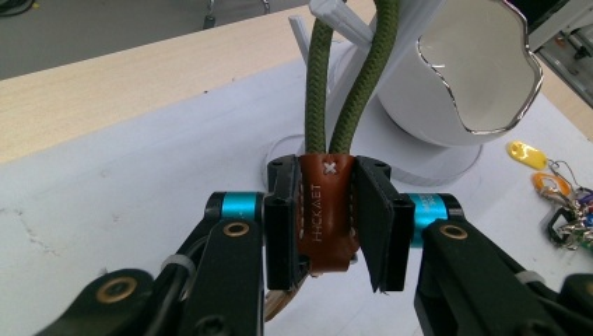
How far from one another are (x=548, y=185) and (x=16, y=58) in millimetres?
1264

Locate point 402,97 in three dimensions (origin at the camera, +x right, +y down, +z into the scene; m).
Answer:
(0.081, -0.054, 0.232)

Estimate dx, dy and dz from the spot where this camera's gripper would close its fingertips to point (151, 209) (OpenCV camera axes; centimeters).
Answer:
(-10.5, 2.0, 8.6)

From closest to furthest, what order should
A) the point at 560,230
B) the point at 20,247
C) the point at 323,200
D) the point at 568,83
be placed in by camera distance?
the point at 323,200 < the point at 20,247 < the point at 560,230 < the point at 568,83

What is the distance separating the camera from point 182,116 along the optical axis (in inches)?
9.26

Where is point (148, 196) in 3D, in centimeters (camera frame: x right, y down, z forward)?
(-9.9, 1.9, 20.3)

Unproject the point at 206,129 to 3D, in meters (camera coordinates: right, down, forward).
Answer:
(-0.070, -0.030, 0.237)

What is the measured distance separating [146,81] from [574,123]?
535 millimetres

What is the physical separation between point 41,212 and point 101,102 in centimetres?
9.9

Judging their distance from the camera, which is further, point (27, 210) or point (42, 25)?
point (42, 25)

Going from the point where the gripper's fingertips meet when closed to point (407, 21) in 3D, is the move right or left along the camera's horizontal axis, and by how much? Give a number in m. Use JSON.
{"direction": "right", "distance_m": 0.027}

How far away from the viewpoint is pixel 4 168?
7.30 inches

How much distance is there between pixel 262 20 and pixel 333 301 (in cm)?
29.1

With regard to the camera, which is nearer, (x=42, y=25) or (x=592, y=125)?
(x=592, y=125)

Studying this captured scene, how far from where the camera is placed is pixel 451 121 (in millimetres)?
215

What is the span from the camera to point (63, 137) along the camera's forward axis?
22.1cm

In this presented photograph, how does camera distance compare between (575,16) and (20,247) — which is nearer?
(20,247)

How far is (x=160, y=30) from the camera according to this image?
1.070 meters

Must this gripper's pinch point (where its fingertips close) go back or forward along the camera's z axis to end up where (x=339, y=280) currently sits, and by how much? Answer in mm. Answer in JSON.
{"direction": "forward", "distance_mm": 102}

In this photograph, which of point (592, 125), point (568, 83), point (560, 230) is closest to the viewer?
point (560, 230)

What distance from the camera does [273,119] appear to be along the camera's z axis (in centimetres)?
25.8

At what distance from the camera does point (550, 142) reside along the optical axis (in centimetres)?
35.9

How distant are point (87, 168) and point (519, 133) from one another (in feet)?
1.399

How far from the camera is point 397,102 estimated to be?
239 mm

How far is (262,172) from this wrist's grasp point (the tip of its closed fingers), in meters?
0.126

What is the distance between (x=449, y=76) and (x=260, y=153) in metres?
0.197

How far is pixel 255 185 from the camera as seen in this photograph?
0.228m
